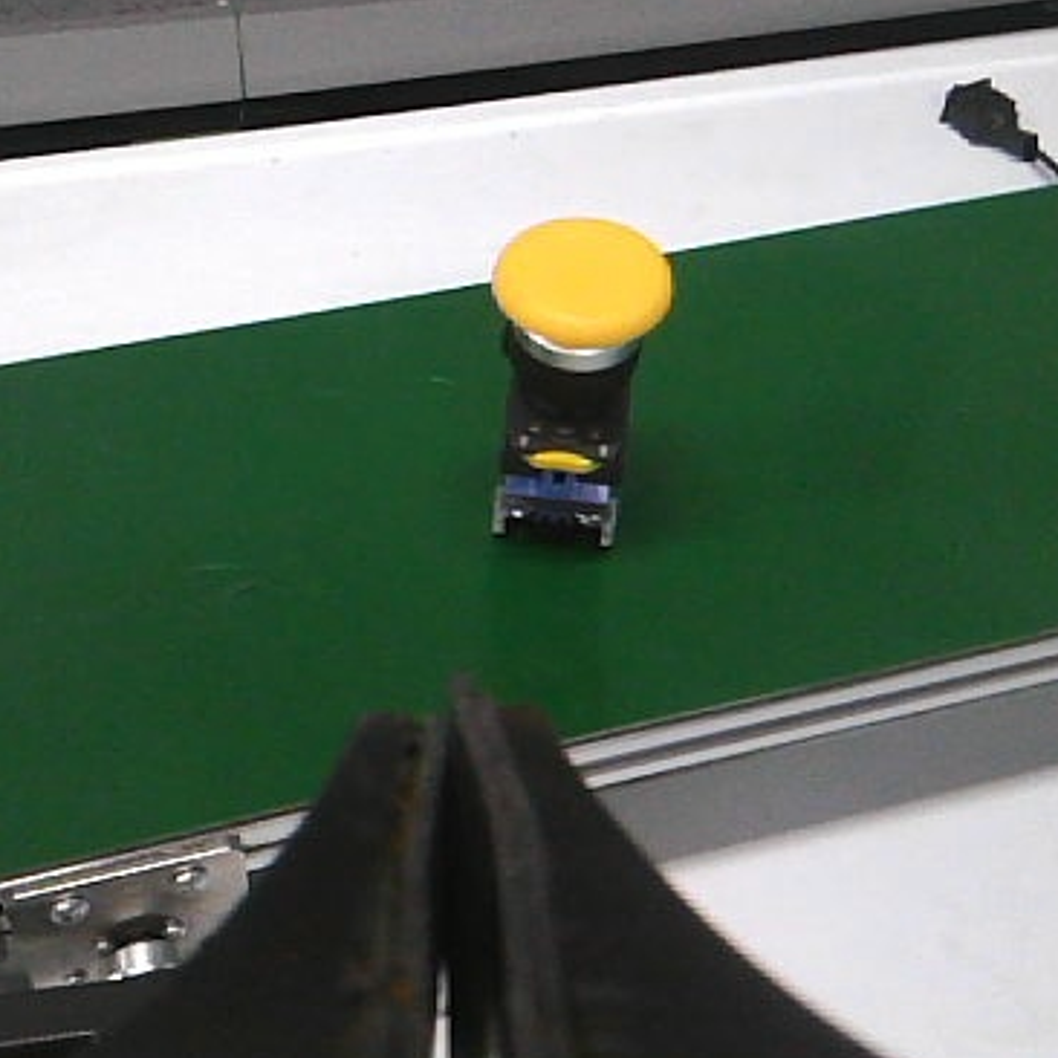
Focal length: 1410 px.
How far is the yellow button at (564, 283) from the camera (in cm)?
28.2
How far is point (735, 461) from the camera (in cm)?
36.5
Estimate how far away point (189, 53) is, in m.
0.538
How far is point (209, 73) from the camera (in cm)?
54.8
